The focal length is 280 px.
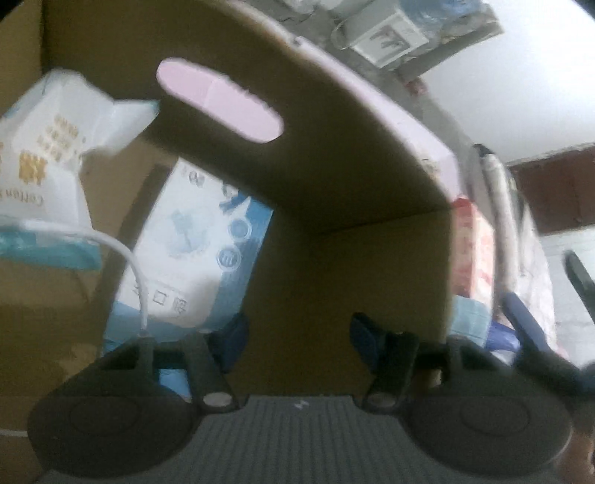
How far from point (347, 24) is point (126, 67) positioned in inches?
60.70

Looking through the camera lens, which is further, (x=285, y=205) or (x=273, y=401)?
(x=285, y=205)

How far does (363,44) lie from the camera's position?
1.098 m

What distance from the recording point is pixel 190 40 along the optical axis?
8.2 centimetres

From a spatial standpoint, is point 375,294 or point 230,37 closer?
point 230,37

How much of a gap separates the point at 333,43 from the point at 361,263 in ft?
4.367

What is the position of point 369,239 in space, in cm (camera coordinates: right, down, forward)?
(4.5, -0.8, 17.6)

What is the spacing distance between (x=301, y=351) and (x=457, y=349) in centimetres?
11.4

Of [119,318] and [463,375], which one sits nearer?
[463,375]

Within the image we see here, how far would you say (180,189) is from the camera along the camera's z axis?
0.447 feet

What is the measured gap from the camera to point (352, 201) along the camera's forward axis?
162 millimetres

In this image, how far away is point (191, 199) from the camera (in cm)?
13.8

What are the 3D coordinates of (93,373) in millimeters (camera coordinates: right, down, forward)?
(-61, 35, 58)

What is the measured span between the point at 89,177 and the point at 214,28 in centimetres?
10.9

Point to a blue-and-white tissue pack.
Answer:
(193, 246)

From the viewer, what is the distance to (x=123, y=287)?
11.7 centimetres

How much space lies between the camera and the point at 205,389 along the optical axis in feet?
0.208

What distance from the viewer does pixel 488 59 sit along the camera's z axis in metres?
1.096

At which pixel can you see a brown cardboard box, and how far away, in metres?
[335,156], 0.133 metres

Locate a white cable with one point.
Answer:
(137, 270)
